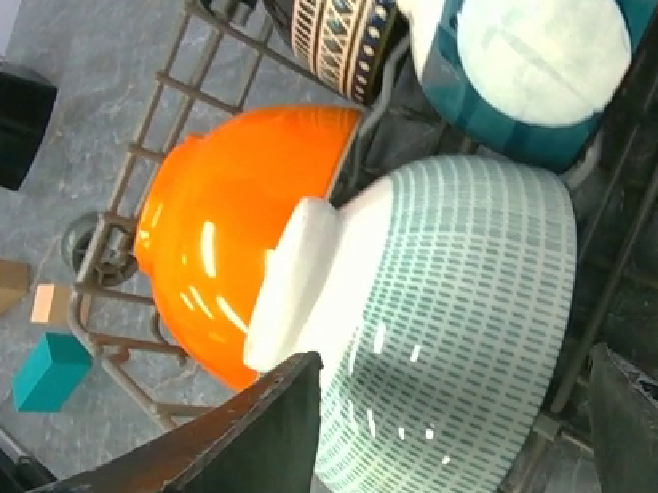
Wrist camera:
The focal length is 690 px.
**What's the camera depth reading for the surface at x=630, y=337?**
Approximately 0.214 meters.

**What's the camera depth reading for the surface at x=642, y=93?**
Approximately 0.229 meters.

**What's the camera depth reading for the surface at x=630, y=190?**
Approximately 0.225 meters.

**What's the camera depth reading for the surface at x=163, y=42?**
Approximately 0.499 meters.

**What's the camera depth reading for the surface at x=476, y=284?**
Approximately 0.149 meters.

